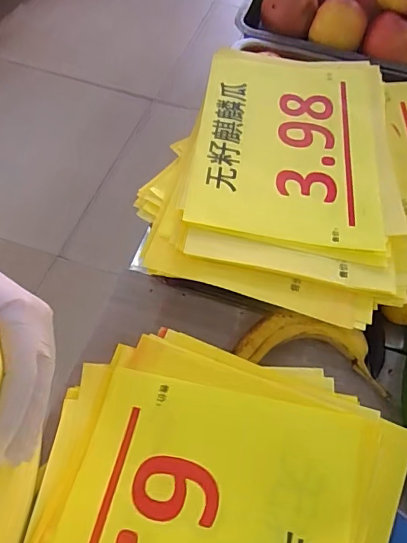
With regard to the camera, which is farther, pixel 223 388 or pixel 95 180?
pixel 95 180

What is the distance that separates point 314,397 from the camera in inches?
15.54

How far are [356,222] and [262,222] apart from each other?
0.334 ft

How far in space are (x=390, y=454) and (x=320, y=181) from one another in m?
0.294

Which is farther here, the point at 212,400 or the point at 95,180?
the point at 95,180

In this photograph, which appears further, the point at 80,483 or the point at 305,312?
the point at 305,312

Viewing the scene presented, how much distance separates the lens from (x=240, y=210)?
0.500m

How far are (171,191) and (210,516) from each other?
31.1 centimetres

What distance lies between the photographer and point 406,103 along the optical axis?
1.998 feet

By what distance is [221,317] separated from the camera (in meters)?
0.527

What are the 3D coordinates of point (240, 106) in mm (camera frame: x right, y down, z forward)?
(46, -207, 588)

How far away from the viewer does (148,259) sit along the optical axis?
1.555 feet

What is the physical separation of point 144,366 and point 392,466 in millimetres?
214

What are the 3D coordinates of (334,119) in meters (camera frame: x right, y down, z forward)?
(0.164, -0.191, 0.583)

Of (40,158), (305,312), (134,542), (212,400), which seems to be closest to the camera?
(134,542)

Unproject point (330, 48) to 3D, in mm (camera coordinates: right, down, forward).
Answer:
(194, -341, 707)

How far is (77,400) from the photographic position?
0.428 metres

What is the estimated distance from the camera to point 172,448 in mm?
396

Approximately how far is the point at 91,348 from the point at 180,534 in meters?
0.223

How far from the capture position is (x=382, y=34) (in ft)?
2.230

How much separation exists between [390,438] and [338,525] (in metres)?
0.075

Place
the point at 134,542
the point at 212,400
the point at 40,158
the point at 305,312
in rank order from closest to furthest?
1. the point at 134,542
2. the point at 212,400
3. the point at 305,312
4. the point at 40,158

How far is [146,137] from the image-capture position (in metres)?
2.052
